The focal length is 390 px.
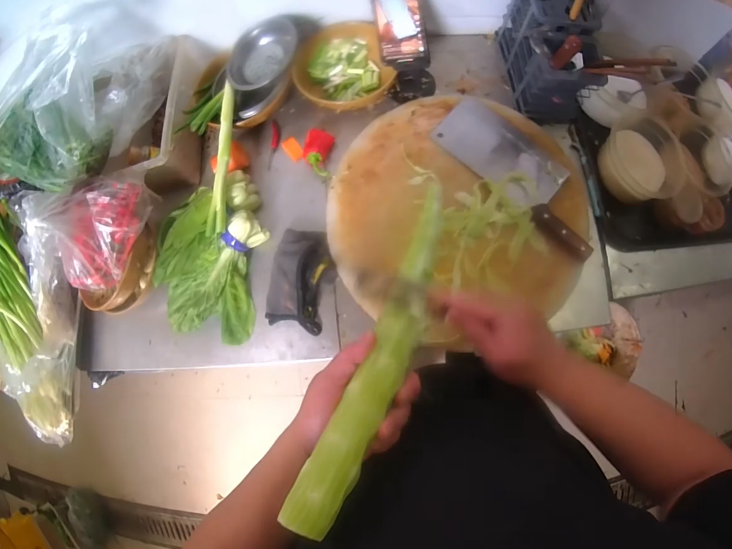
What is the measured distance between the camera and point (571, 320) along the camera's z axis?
577 mm

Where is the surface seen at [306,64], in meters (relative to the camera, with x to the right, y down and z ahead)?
(-0.109, -0.373, 0.614)

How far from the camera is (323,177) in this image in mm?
637

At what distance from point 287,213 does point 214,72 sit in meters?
0.325

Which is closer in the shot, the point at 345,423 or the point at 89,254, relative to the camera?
the point at 345,423

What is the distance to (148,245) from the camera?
592 millimetres

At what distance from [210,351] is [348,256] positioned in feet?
0.952

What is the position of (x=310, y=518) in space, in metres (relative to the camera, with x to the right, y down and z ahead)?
(-0.041, 0.171, 0.233)

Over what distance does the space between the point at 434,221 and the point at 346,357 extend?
7.81 inches

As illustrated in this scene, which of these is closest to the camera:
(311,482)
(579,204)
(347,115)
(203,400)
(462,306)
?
(311,482)

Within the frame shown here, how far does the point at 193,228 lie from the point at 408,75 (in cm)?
46.7

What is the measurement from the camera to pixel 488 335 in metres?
0.353

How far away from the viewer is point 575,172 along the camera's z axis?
58.8cm

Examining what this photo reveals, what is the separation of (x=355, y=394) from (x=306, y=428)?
0.200 ft

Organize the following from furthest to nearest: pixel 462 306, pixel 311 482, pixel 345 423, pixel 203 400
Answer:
pixel 203 400 > pixel 462 306 > pixel 345 423 > pixel 311 482

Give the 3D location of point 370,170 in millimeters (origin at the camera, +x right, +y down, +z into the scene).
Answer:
(6, -168, 616)

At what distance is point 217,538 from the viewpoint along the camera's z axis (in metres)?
0.274

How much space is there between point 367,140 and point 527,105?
0.953 ft

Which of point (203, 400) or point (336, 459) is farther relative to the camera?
point (203, 400)

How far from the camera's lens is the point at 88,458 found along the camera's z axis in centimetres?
134.5

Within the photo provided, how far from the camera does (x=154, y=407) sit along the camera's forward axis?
55.87 inches

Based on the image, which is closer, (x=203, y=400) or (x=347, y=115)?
(x=347, y=115)

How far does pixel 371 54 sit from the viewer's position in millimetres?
636
